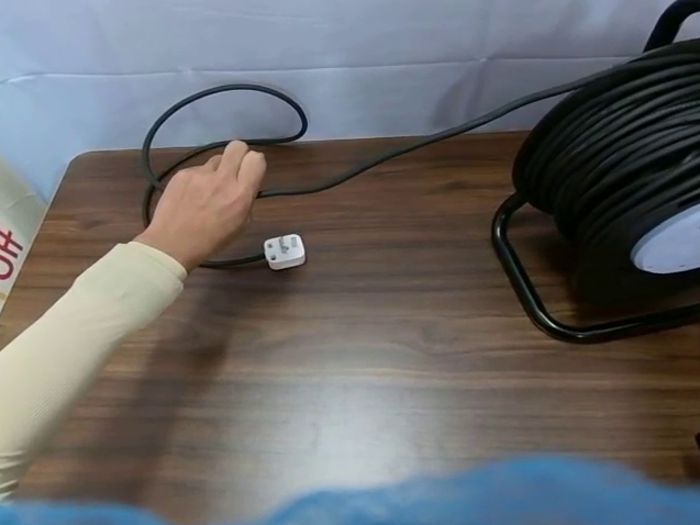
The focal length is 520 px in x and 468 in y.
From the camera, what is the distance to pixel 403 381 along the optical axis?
55.4 cm

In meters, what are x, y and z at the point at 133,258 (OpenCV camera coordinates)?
(-0.180, -0.004, 0.426)

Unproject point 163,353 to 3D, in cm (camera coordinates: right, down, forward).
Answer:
(-21.3, 11.4, 59.5)

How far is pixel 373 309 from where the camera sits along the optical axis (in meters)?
0.60

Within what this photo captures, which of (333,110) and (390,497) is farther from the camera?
(333,110)

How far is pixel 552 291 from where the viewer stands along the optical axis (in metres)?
0.58

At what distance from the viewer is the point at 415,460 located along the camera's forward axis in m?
0.51

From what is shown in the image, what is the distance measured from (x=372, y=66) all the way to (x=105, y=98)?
362 mm

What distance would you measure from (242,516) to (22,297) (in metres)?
0.41

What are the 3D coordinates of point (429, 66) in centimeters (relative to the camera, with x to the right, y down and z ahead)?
(9.4, -26.0, 61.6)

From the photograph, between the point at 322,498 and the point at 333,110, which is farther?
the point at 333,110

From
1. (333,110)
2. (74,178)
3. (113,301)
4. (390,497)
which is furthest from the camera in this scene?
(74,178)

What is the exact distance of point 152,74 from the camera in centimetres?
63.2

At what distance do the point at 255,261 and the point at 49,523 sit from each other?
0.35 m

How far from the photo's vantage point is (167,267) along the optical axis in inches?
17.10

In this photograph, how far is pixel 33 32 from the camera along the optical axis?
1.877ft

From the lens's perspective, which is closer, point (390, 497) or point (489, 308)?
point (390, 497)

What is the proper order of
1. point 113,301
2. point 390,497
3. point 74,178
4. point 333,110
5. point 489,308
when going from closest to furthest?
point 113,301 < point 390,497 < point 489,308 < point 333,110 < point 74,178

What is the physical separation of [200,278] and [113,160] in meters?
0.34

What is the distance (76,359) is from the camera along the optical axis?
37.8 centimetres

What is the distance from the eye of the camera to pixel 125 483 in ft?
1.68

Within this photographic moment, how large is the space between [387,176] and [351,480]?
41.8 centimetres

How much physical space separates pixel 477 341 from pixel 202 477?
1.031 ft
